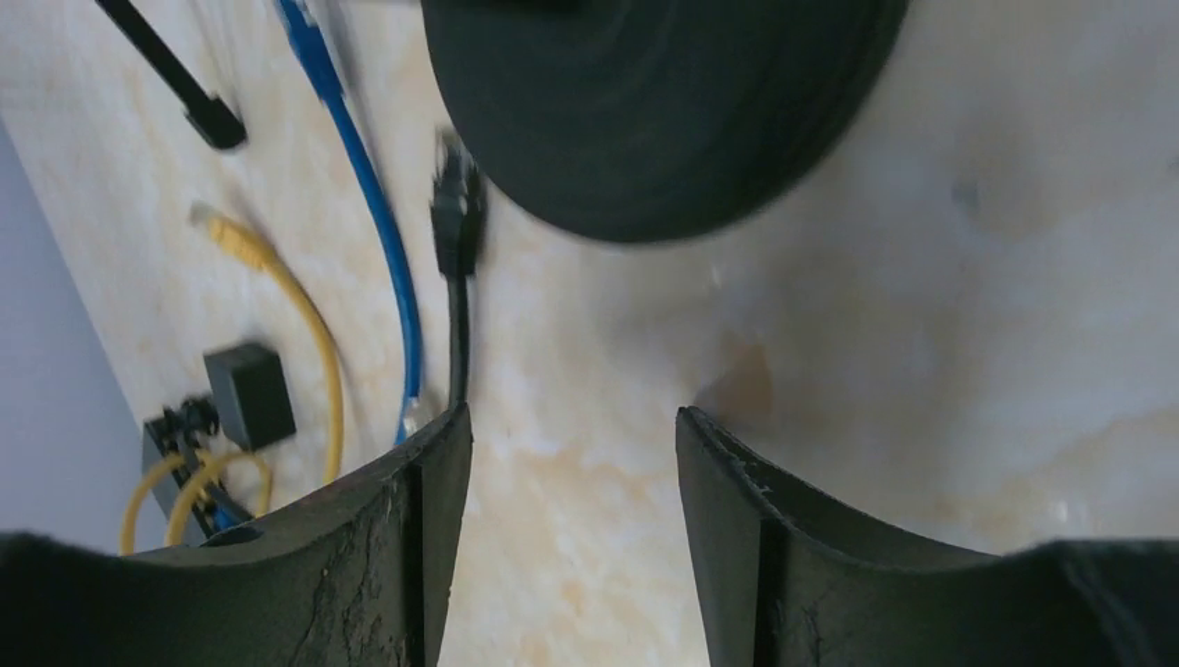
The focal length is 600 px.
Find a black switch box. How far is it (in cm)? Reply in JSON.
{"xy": [248, 382], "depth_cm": 29.8}
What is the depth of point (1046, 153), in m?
0.092
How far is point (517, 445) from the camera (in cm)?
20.0
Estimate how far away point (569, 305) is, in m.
0.166
